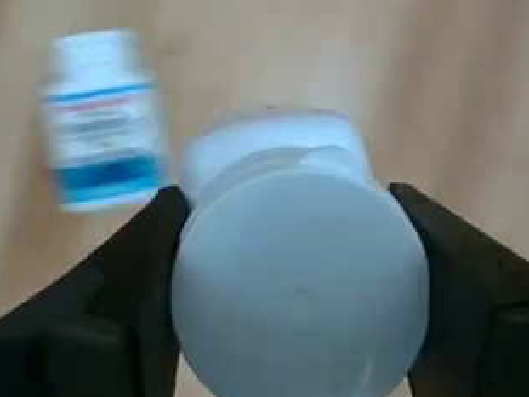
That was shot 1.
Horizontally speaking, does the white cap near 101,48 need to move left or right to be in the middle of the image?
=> right
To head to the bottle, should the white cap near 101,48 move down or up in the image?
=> down
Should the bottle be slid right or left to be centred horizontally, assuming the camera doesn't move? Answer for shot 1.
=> right
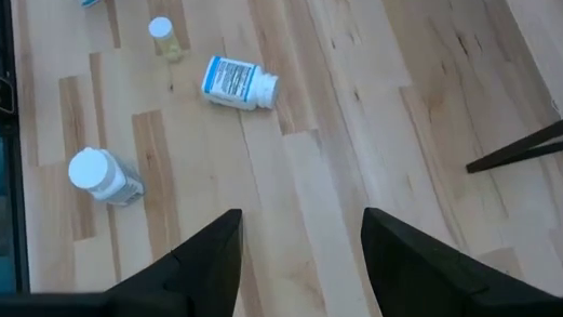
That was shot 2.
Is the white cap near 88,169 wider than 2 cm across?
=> yep
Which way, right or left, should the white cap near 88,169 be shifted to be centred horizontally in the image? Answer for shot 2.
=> right
